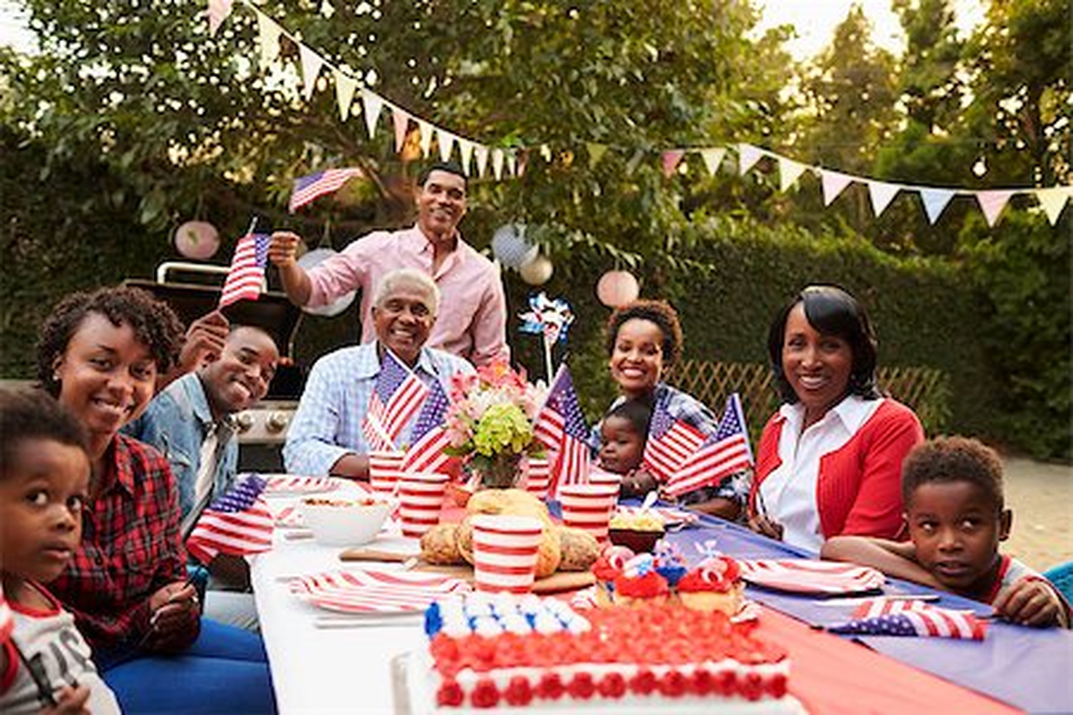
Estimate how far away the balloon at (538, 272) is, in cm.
753.1
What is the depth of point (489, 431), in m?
2.42
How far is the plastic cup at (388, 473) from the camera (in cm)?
266.8
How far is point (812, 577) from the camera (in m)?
1.87
